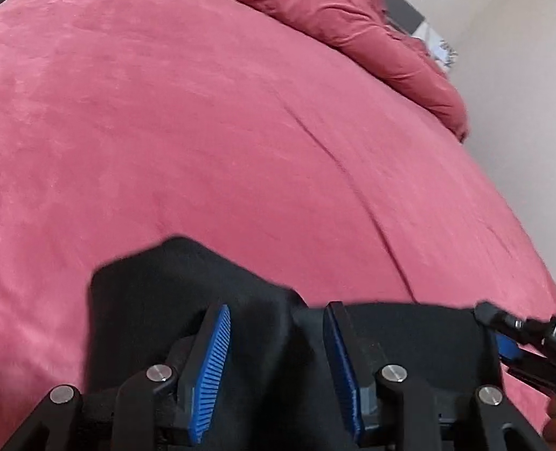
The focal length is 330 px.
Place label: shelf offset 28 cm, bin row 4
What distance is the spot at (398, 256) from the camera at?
36.7 centimeters.

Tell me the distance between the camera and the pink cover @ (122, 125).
26.3 centimeters.

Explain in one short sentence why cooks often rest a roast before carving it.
Resting a roast helps it keep more of its juices when it is cut.

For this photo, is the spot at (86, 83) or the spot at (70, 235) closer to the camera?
The spot at (70, 235).

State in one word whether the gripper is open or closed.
Open

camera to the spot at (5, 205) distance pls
16.5 centimeters.

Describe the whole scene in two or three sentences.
A large pinkish-red fabric surface fills most of the view, with a rolled or folded edge of similar cloth near the top right and a plain grey area beyond it. In the foreground are dark gripper parts with two blue strips and several metal screws, along with a rumpled black shape.

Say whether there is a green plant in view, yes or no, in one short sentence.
No, there is no green plant in view.

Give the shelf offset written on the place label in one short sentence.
The shelf offset is 28 cm.

